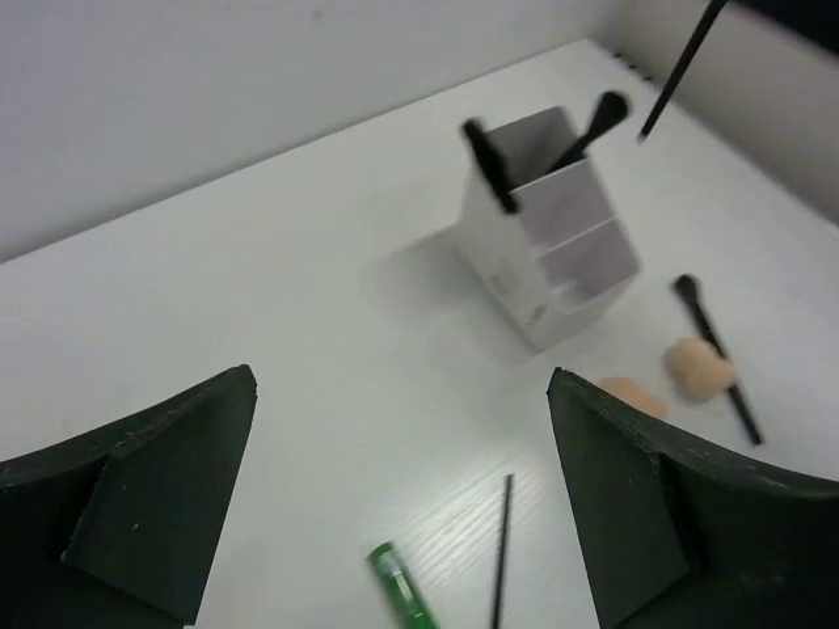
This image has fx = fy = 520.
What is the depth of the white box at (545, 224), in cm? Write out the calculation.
Real span ≈ 13.2 cm
Endpoints: (471, 265), (604, 194)
Apparent span = √((604 - 471)² + (265 - 194)²) = 151 px
Distance from the camera = focal length · real span / apparent span = 520 · 13.2 / 151 = 45.5 cm
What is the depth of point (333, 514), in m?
0.38
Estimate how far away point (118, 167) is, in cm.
45.4
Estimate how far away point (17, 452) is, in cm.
37.3
